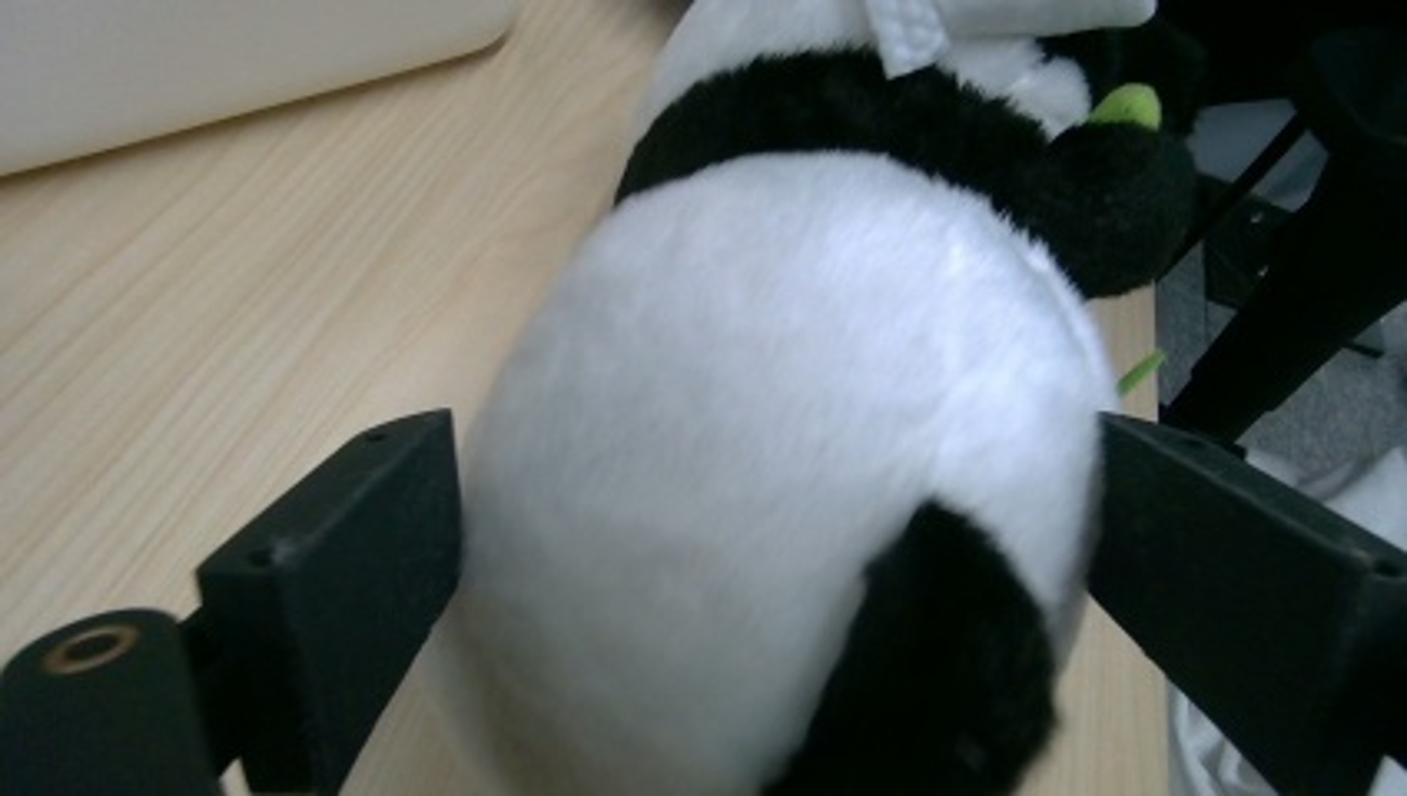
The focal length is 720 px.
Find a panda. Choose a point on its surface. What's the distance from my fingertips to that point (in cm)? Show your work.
Where the fingertips would meet: pixel (765, 446), depth ≈ 11.4 cm
Panda: pixel (784, 439), depth ≈ 9.7 cm
Forward = object depth − fingertip depth = 9.7 − 11.4 = -1.7 cm
Right of the fingertips ≈ 0.1 cm
Down from the fingertips ≈ -0.2 cm
Distance = √(forward² + right² + down²) = √((-1.7)² + 0.1² + (-0.2)²) = 1.7 cm
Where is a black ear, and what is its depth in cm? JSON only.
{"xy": [934, 714], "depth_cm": 8.8}
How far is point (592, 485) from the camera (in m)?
0.097
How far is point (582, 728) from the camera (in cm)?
10.1
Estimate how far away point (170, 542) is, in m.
0.201
